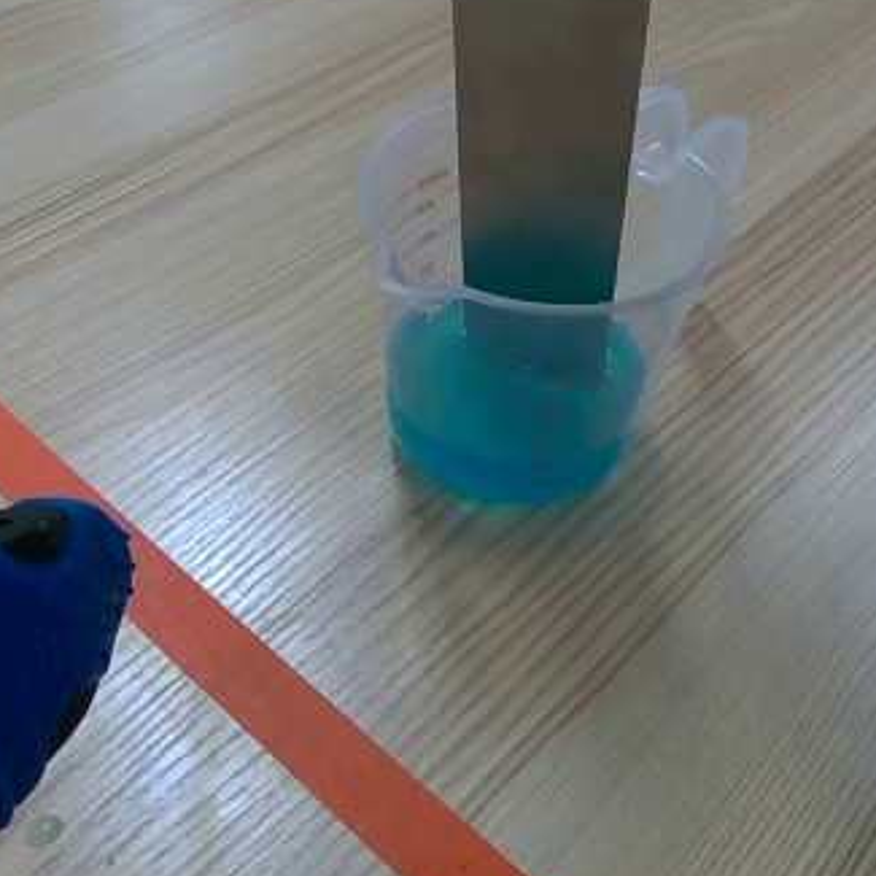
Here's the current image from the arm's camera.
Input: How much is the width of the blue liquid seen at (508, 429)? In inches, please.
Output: About 2.7 inches
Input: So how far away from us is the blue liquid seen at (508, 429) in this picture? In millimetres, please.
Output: About 284 millimetres
